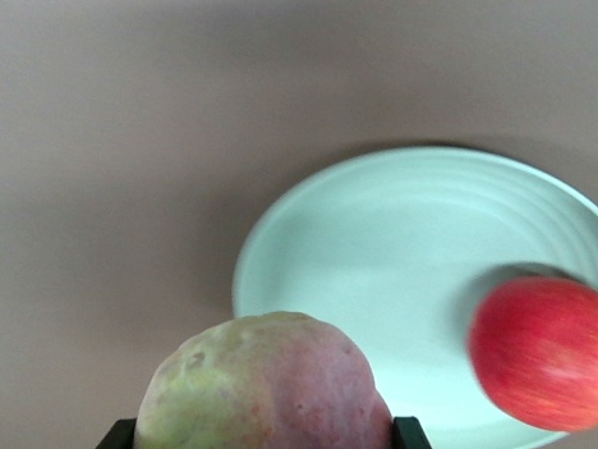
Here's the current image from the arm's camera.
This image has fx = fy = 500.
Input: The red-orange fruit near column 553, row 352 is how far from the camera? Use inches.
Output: about 8.6 inches
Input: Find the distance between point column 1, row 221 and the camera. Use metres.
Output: about 0.349 metres
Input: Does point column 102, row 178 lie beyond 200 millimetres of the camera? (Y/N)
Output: Y
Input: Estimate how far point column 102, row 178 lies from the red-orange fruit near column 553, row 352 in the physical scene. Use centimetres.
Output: about 26.8 centimetres
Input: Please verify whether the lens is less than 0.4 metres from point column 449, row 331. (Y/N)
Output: Y
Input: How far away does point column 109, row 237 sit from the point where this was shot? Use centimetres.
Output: about 33.2 centimetres
